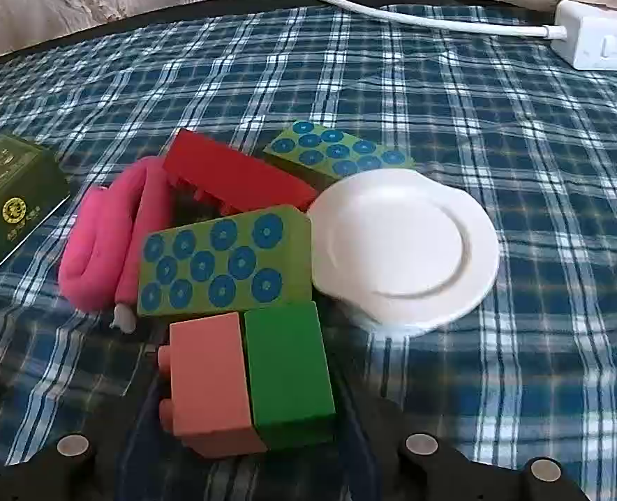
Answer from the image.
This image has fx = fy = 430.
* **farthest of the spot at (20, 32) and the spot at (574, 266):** the spot at (20, 32)
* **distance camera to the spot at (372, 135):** 8.2 inches
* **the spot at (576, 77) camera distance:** 9.4 inches
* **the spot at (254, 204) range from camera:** 5.8 inches
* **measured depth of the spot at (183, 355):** 4.1 inches
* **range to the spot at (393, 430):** 3.3 inches
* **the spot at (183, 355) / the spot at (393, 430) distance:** 2.2 inches
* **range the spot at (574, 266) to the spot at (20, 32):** 22.6 inches
